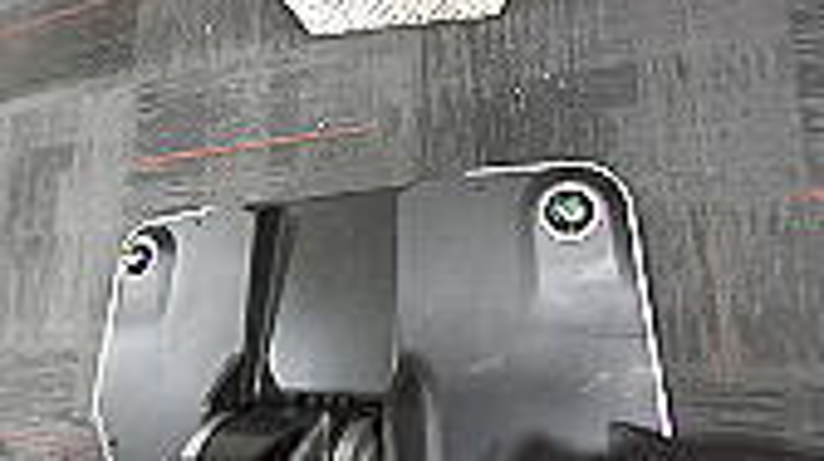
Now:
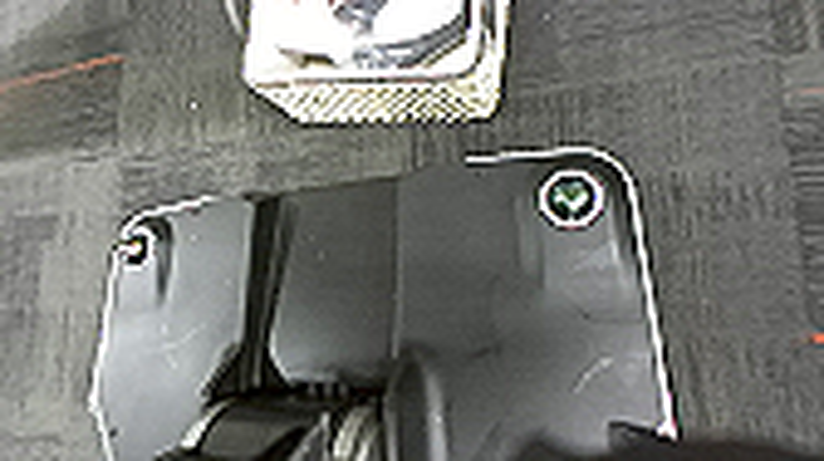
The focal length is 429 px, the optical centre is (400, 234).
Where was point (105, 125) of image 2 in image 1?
[121, 53]
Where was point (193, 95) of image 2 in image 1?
[208, 17]
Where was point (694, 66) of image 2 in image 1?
out of view
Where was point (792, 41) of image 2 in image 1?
out of view
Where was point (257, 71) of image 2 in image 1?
out of view
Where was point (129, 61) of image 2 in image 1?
out of view
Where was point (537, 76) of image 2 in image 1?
out of view
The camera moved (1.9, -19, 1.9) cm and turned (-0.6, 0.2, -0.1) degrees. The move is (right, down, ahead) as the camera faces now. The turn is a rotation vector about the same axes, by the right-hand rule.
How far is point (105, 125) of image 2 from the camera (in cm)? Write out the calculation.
Match in image 1: (121, 53)
Lens distortion: small
Corrected for the turn = (121, 53) rotated by (0.6, -0.2, 0.1) degrees = (118, 47)
Parallax in y = 47 - 125 = -78 px
Pixels from centre = 47 - 234 = -187 px
Depth = (focal length * move down - pixels from centre * move ahead) / parallax = (429 * (-19) - (-187) * 1.9) / (-78) = (-8151 - (-355.3)) / (-78) = -7795.7 / (-78) = 99.9 cm
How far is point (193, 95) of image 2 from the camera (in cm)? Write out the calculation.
Match in image 1: (208, 17)
Lens distortion: small
Corrected for the turn = (208, 17) rotated by (0.6, -0.2, 0.1) degrees = (206, 11)
Parallax in y = 11 - 95 = -84 px
Pixels from centre = 11 - 234 = -223 px
Depth = (focal length * move down - pixels from centre * move ahead) / parallax = (429 * (-19) - (-223) * 1.9) / (-84) = (-8151 - (-423.7)) / (-84) = -7727.3 / (-84) = 92.0 cm
